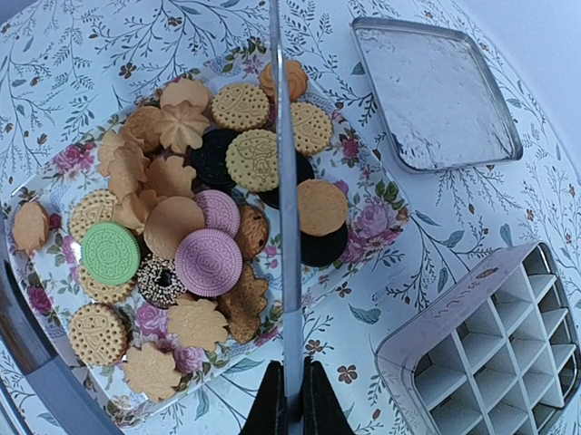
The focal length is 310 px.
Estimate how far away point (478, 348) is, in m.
0.196
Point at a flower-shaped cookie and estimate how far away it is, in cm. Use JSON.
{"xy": [182, 126], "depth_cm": 20.9}
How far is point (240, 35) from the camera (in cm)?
27.0
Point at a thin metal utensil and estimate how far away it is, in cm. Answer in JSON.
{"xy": [289, 276], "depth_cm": 7.7}
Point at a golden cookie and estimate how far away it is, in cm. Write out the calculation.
Position in the image: (241, 106)
Edge pixels: (211, 107), (269, 107)
Apparent span = 269 - 211 = 58 px
True span ≈ 4.6 cm
Distance = focal length × true span / apparent span = 310 × 4.6 / 58 = 24.6 cm
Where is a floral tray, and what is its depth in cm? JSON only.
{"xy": [47, 276], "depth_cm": 19.3}
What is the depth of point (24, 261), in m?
0.185
